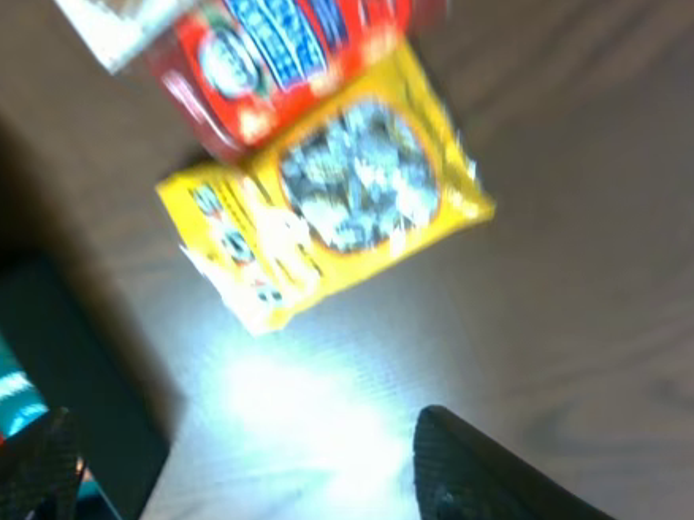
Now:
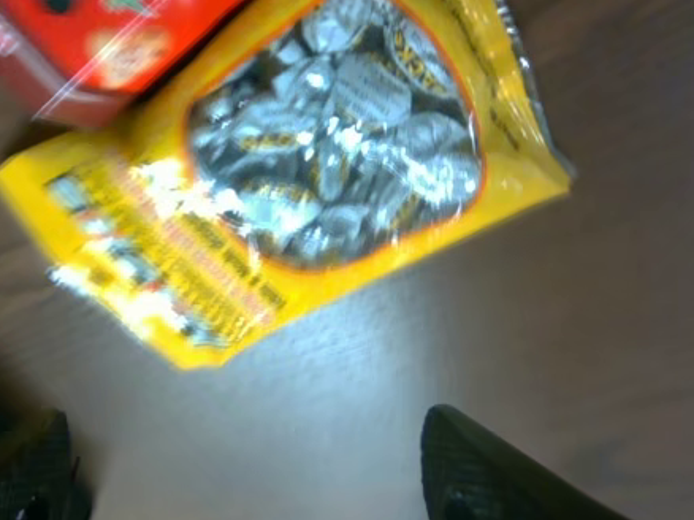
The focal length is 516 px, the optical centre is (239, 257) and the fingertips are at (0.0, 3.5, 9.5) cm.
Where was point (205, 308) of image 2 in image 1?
[276, 277]
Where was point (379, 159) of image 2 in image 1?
[382, 187]
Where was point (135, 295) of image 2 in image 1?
[232, 269]
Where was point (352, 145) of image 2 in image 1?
[367, 179]
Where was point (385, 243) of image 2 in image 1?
[386, 238]
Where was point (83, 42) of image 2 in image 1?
[236, 117]
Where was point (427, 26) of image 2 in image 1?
[406, 118]
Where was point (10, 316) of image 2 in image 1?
[145, 287]
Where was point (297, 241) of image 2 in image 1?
[334, 234]
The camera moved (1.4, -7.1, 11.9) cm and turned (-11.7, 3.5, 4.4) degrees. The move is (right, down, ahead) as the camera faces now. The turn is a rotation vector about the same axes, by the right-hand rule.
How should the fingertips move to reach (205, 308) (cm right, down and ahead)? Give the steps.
In image 1: (276, 277)
Lens distortion: small
With the camera's turn undone = (276, 277) rotated by (11.7, -3.5, -4.4) degrees = (242, 169)
Disparity in y = 169 − 308 = -139 px
Pixels from centre = 169 − 257 = -88 px
Depth = (focal length × move down − pixels from centre × move ahead) / disparity = (516 × (-7.1) − (-88) × 11.9) / (-139) = (-3663.6 − (-1047.2)) / (-139) = -2616.4 / (-139) = 18.8 cm
Right of the camera = (x − centre x) × depth / focal length = (205 − 239) × 18.8 / 516 = -1.2 cm
Down from the camera = (y − centre y) × depth / focal length = (308 − 257) × 18.8 / 516 = 1.9 cm
From the fingertips = (right, down, depth) − fingertips = (-1.2, 1.9, 18.8) − (0.0, 3.5, 9.5) = (-1.2, -1.6, 9.3) cm
Would closing now pinch that exact spot? no
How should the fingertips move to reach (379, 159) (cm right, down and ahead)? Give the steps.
In image 1: (382, 187)
Lens distortion: small
With the camera's turn undone = (382, 187) rotated by (11.7, -3.5, -4.4) degrees = (345, 67)
Disparity in y = 67 − 159 = -92 px
Pixels from centre = 67 − 257 = -190 px
Depth = (focal length × move down − pixels from centre × move ahead) / disparity = (516 × (-7.1) − (-190) × 11.9) / (-92) = (-3663.6 − (-2261)) / (-92) = -1402.6 / (-92) = 15.2 cm
Right of the camera = (x − centre x) × depth / focal length = (379 − 239) × 15.2 / 516 = 4.1 cm
Down from the camera = (y − centre y) × depth / focal length = (159 − 257) × 15.2 / 516 = -2.9 cm
From the fingertips = (right, down, depth) − fingertips = (4.1, -2.9, 15.2) − (0.0, 3.5, 9.5) = (4.1, -6.4, 5.7) cm
Would closing now pinch that exact spot? no
